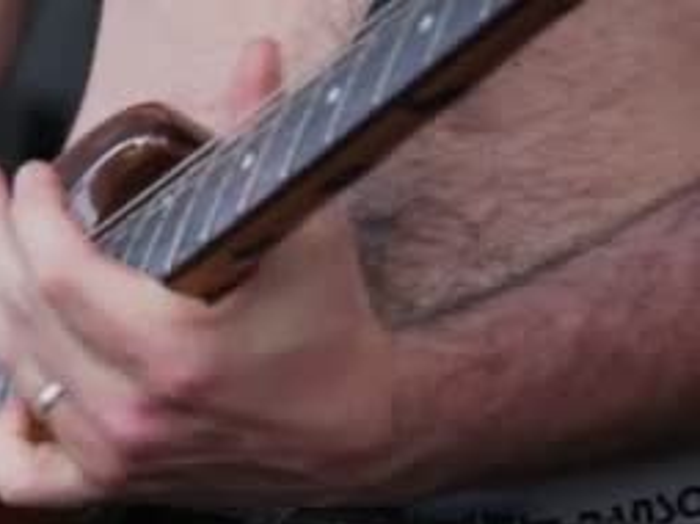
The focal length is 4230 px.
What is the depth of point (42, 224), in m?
1.004
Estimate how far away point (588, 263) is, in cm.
107.5
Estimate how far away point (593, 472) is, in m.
1.120
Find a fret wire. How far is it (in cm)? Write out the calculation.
Pixel: (301, 131)
Opposite edges: (279, 177), (321, 84)
Span in pixels = sqrt((321 - 279)^2 + (177 - 84)^2) = 102 px
Actual span: about 2.3 cm
Distance from the camera = focal length * actual span / span in pixels = 4230 * 2.3 / 102 = 95.4 cm
